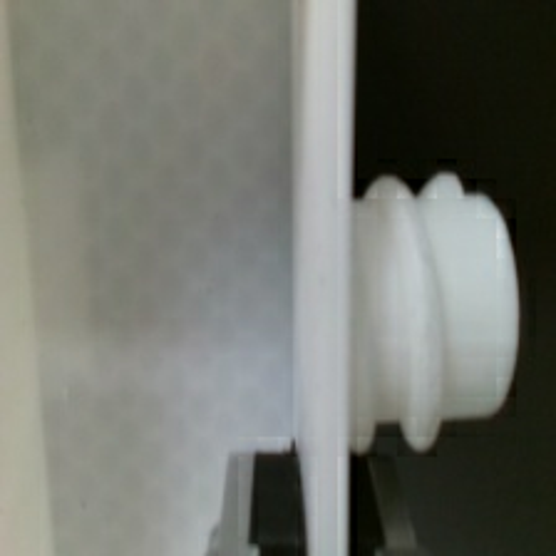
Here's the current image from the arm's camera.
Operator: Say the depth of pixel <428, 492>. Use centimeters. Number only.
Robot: 12.0
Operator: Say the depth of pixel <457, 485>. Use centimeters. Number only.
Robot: 12.1
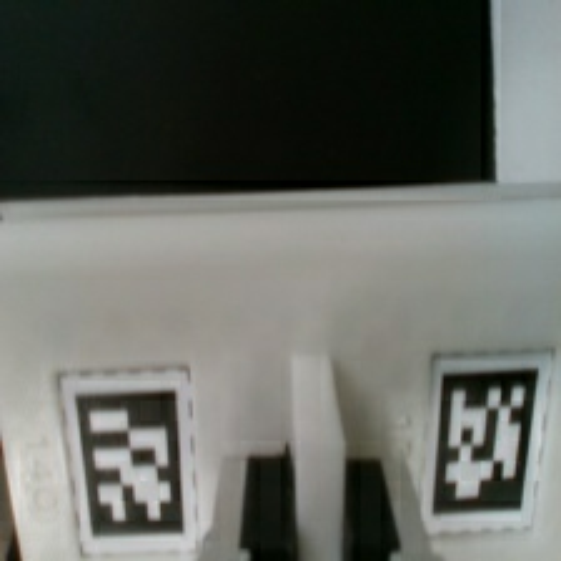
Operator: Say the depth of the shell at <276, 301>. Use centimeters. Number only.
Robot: 6.7
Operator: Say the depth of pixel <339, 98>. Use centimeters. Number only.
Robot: 12.6
